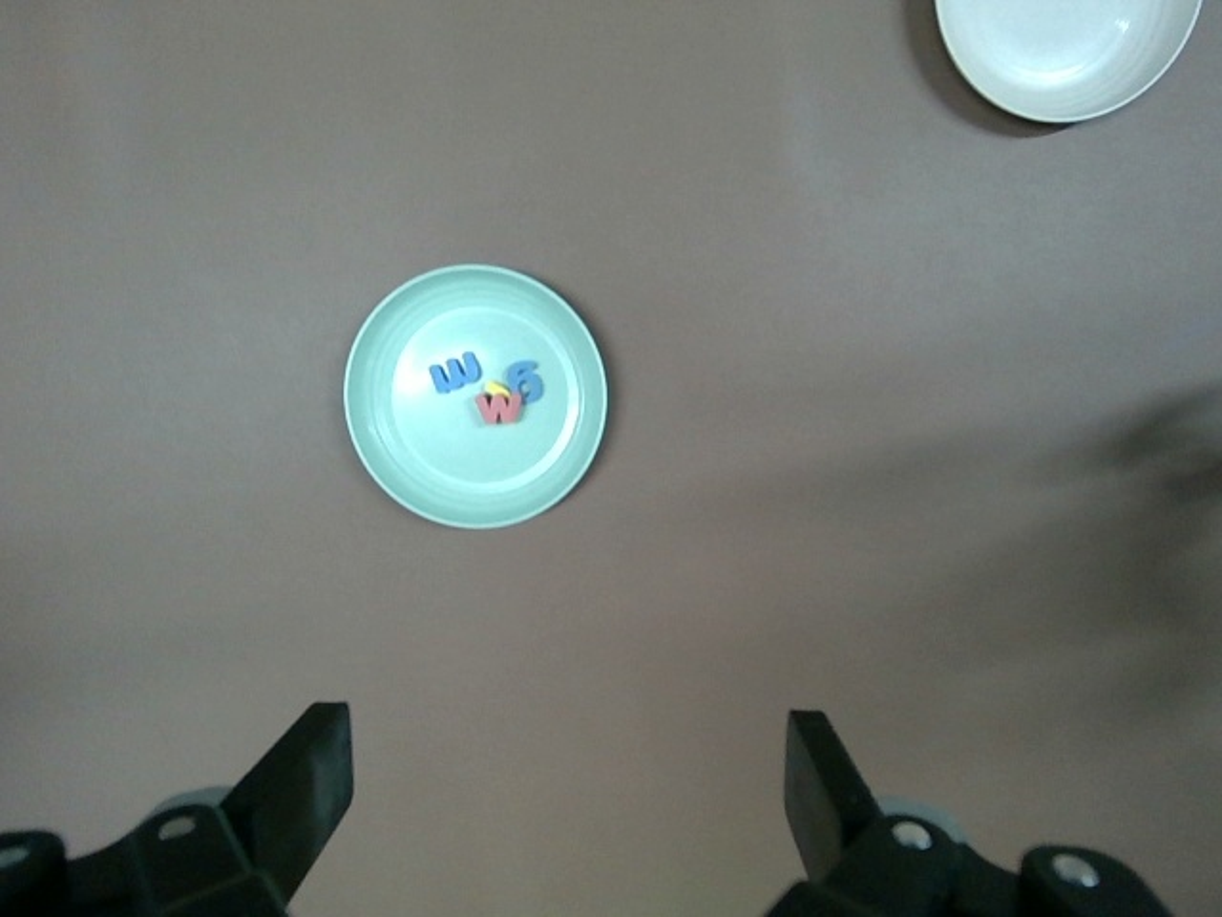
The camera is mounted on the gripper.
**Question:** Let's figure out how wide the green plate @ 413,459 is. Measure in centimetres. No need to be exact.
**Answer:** 20 cm.

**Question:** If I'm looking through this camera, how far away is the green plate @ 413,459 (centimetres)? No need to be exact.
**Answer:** 58 cm.

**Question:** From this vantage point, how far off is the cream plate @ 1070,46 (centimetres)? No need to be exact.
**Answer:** 56 cm.

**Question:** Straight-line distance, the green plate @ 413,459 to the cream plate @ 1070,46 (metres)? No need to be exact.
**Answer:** 0.59 m.

